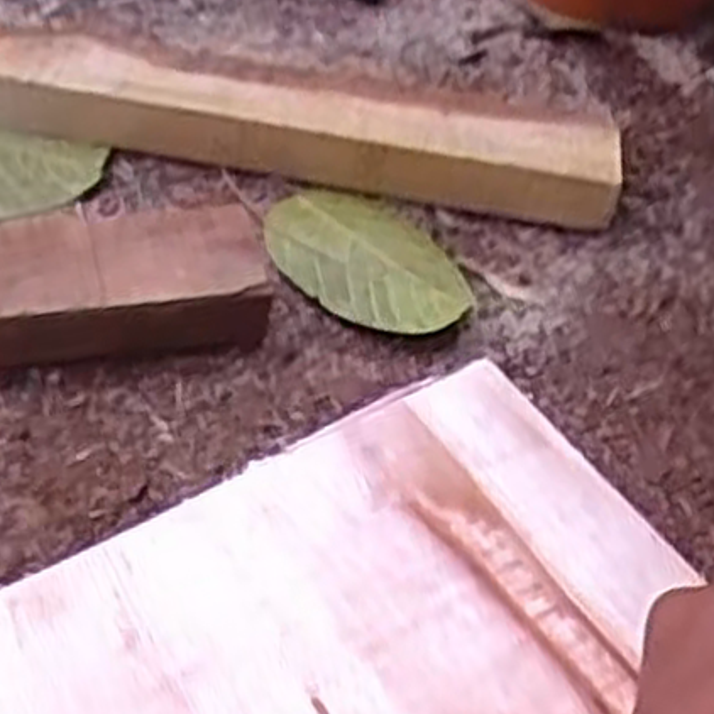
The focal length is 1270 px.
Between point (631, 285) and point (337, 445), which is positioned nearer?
point (337, 445)

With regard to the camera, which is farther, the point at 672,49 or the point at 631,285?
the point at 672,49

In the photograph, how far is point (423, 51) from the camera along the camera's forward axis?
2.627 feet

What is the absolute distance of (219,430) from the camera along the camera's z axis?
57.0cm

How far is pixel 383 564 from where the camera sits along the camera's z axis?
1.501 ft

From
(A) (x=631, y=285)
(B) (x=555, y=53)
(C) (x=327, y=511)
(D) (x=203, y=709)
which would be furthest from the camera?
(B) (x=555, y=53)

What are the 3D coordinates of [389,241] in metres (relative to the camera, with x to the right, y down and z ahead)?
(0.017, -0.060, 0.657)

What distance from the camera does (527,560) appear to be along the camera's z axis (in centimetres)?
46.9

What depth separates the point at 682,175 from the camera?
0.745 m

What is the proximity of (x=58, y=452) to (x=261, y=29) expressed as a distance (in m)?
0.359

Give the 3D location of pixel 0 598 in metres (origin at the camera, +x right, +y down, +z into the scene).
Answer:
(-0.119, 0.081, 0.420)

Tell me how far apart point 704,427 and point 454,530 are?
0.631ft

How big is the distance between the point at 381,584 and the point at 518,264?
0.267 metres

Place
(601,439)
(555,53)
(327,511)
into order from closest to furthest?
(327,511) < (601,439) < (555,53)

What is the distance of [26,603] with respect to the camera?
1.378 feet

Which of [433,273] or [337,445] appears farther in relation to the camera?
[433,273]

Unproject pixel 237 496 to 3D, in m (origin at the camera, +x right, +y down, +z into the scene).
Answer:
(-0.044, 0.051, 0.467)

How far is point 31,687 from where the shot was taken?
40.4 centimetres

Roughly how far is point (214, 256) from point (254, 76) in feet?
0.488

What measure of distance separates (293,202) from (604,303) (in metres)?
0.171

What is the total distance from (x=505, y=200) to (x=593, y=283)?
6.5cm

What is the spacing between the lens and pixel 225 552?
0.452 m

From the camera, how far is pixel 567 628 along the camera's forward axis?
1.482ft
